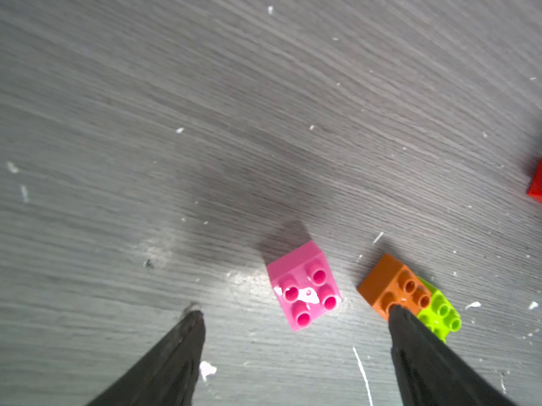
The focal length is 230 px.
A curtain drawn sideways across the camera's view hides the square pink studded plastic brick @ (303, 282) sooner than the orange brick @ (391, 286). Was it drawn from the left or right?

Left.

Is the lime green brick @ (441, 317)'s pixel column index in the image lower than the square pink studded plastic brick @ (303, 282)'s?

No.

